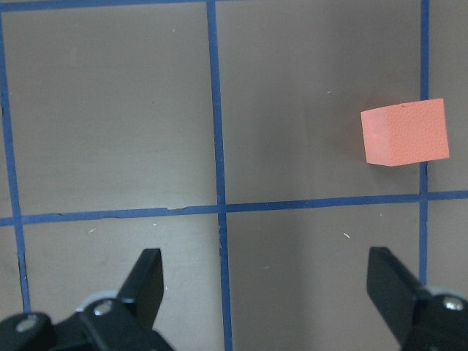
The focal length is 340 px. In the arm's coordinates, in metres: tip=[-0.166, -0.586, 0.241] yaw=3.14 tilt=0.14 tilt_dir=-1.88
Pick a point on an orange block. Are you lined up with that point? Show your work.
Orange block: pixel (404, 133)
Going straight down, the gripper lands at: (246, 192)
Offset right in the picture ≈ 0.155 m
Offset up in the picture ≈ 0.063 m
Picture right, in the arm's axes = (cos(yaw), sin(yaw)) = (cos(3.14), sin(3.14)) = (-1.000, 0.002)
Picture up, in the arm's axes = (-sin(yaw), cos(yaw)) = (-0.002, -1.000)
Move = offset right × picture right + offset up × picture up = 0.155 × (-1.000, 0.002) + 0.063 × (-0.002, -1.000) = (-0.155, -0.063) m
Target = tip + move = (-0.166, -0.586) + (-0.155, -0.063) = (-0.321, -0.649) m
Length of the move = √((-0.155)² + (-0.063)²) = 0.167 m
Lined up (within 0.02 m)? 0.167 ≥ 0.02, so no
